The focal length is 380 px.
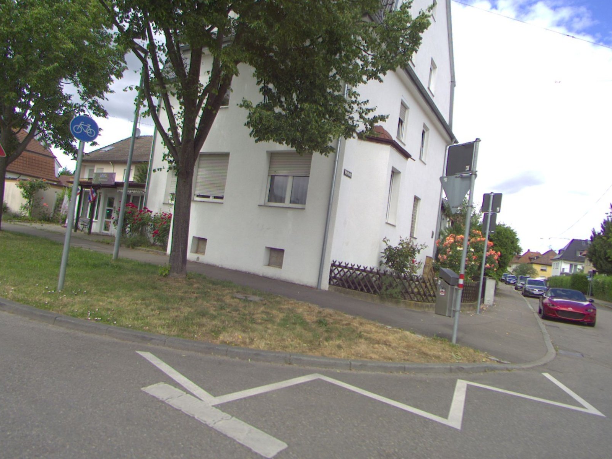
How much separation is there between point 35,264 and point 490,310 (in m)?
13.7

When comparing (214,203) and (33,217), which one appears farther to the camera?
(33,217)

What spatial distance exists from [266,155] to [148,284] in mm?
5916

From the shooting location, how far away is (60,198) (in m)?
23.8

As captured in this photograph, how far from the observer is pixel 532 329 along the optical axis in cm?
1025

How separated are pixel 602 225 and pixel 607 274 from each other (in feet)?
19.7

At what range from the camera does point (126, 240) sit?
1577 cm

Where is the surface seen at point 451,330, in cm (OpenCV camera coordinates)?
(319, 214, 817)

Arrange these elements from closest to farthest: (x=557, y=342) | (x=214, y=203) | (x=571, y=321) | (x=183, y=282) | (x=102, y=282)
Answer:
(x=102, y=282) < (x=183, y=282) < (x=557, y=342) < (x=214, y=203) < (x=571, y=321)

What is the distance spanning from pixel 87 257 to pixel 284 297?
6.22 meters

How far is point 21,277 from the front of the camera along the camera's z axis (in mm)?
6852

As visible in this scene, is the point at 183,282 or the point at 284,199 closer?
the point at 183,282

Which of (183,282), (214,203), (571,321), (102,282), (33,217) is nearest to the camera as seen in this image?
(102,282)

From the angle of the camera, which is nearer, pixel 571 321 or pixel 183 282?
pixel 183 282

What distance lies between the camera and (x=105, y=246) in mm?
15392

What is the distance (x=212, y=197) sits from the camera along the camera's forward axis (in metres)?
13.7

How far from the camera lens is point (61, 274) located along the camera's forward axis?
7.98 meters

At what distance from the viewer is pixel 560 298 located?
14.7 m

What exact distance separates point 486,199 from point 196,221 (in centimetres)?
984

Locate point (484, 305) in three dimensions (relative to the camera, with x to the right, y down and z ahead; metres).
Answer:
(6.98, 2.87, 14.51)

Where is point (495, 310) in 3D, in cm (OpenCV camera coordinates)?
(694, 285, 1359)

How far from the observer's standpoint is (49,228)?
20.5m

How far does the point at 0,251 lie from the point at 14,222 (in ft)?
44.5
